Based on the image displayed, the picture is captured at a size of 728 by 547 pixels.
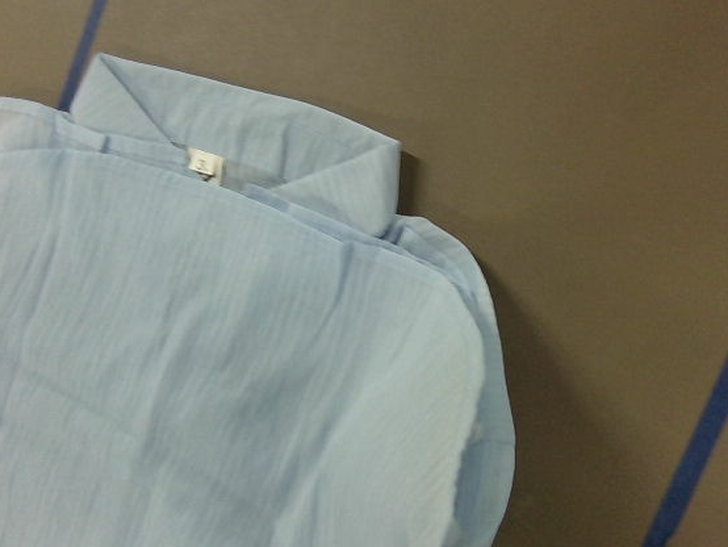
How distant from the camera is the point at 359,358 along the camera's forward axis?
12.13 inches

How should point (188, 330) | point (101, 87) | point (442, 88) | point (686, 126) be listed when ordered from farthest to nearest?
point (101, 87) → point (188, 330) → point (442, 88) → point (686, 126)

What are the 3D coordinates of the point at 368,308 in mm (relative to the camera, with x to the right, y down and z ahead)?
(2, 18, 308)

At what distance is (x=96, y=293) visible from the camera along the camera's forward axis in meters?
0.37

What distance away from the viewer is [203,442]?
337 millimetres

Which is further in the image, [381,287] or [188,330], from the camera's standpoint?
[188,330]

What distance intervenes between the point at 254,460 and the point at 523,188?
0.20 m

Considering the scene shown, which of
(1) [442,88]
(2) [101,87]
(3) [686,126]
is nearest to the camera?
(3) [686,126]

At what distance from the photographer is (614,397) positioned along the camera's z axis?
282mm

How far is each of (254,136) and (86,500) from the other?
238mm

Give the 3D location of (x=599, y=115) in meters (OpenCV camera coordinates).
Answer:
(0.112, -0.075, 0.287)

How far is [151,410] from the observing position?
0.35 meters

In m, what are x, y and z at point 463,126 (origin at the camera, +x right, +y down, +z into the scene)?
(0.050, -0.074, 0.307)

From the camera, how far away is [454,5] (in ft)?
1.01

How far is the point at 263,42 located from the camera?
34.0cm

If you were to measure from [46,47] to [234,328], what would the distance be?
0.22 metres

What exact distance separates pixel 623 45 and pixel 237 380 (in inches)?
10.17

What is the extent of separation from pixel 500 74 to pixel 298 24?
0.380ft

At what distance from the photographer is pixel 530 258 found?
0.971ft

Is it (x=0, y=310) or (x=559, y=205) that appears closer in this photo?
(x=559, y=205)

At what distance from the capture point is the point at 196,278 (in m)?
0.34

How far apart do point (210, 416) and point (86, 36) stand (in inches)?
9.61
